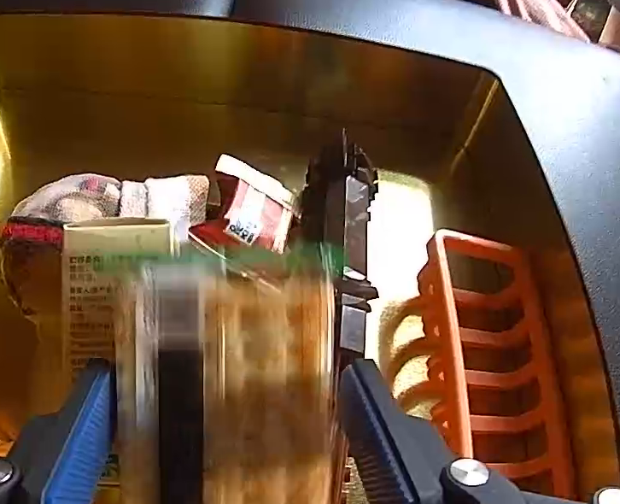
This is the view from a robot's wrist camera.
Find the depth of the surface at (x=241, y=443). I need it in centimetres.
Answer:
10.4
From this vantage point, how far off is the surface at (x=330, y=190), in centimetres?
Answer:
20.2
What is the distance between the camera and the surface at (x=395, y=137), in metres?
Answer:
0.276
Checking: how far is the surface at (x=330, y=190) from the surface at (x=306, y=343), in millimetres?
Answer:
98
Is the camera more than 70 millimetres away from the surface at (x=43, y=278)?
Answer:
yes
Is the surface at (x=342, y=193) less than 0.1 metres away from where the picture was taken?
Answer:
no
